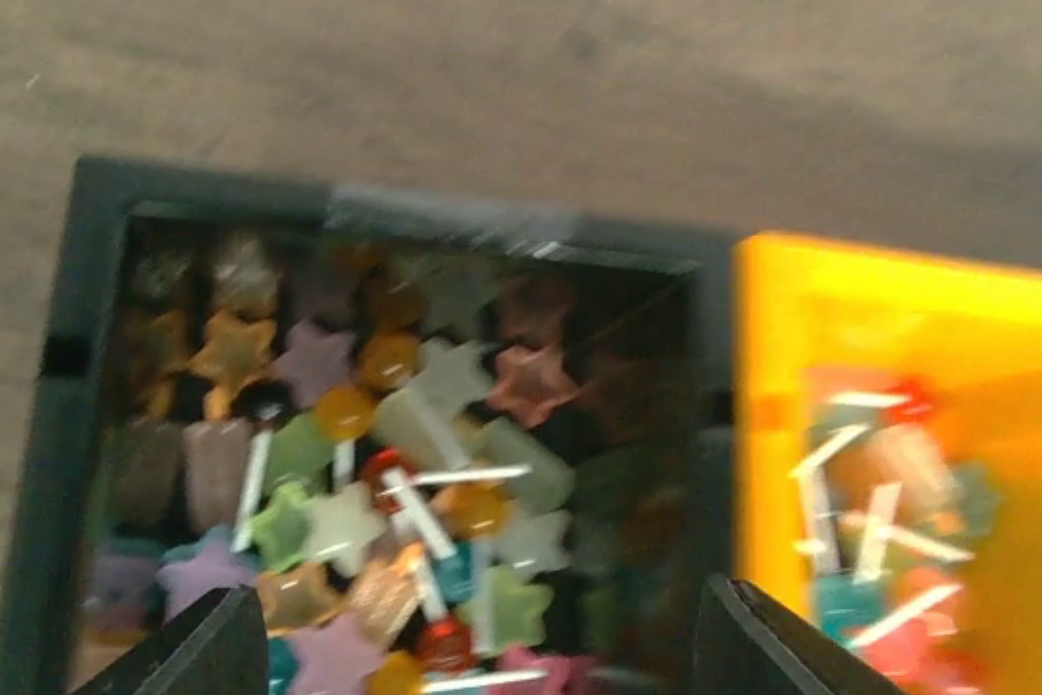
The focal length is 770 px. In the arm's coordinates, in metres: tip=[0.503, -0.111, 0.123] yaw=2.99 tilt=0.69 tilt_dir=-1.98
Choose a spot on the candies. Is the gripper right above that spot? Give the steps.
Candies: at (413, 501)
Spot straight below the gripper: (402, 580)
Gap right in the image ≈ 0.003 m
Gap up in the image ≈ 0.019 m
Image right, in the arm's axes = (cos(yaw), sin(yaw)) = (cos(2.99), sin(2.99)) = (-0.989, 0.151)
Image up, in the arm's axes = (-sin(yaw), cos(yaw)) = (-0.151, -0.989)
Move = gap right · image right + gap up · image up = 0.003 · (-0.989, 0.151) + 0.019 · (-0.151, -0.989) = (-0.006, -0.018) m
New position = tip + move = (0.503, -0.111) + (-0.006, -0.018) = (0.497, -0.129) m
Length of the move = √((-0.006)² + (-0.018)²) = 0.019 m
Lined up (within 0.02 m)? 0.019 < 0.02, so yes
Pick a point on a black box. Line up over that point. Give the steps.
Black box: at (43, 501)
Spot straight below the gripper: (402, 580)
Gap right in the image ≈ -0.064 m
Gap up in the image ≈ 0.016 m
Image right, in the arm's axes = (cos(yaw), sin(yaw)) = (cos(2.99), sin(2.99)) = (-0.989, 0.151)
Image up, in the arm's axes = (-sin(yaw), cos(yaw)) = (-0.151, -0.989)
Move = gap right · image right + gap up · image up = -0.064 · (-0.989, 0.151) + 0.016 · (-0.151, -0.989) = (0.061, -0.025) m
New position = tip + move = (0.503, -0.111) + (0.061, -0.025) = (0.564, -0.136) m
Length of the move = √(0.061² + (-0.025)²) = 0.066 m
Lined up before moving (within 0.02 m)? 0.066 ≥ 0.02, so no
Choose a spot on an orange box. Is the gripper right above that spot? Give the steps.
Orange box: at (1017, 382)
Spot straight below the gripper: (402, 580)
Gap right in the image ≈ 0.155 m
Gap up in the image ≈ 0.046 m
Image right, in the arm's axes = (cos(yaw), sin(yaw)) = (cos(2.99), sin(2.99)) = (-0.989, 0.151)
Image up, in the arm's axes = (-sin(yaw), cos(yaw)) = (-0.151, -0.989)
Move = gap right · image right + gap up · image up = 0.155 · (-0.989, 0.151) + 0.046 · (-0.151, -0.989) = (-0.160, -0.022) m
New position = tip + move = (0.503, -0.111) + (-0.160, -0.022) = (0.343, -0.133) m
Length of the move = √((-0.160)² + (-0.022)²) = 0.162 m
Lined up (within 0.02 m)? 0.162 ≥ 0.02, so no
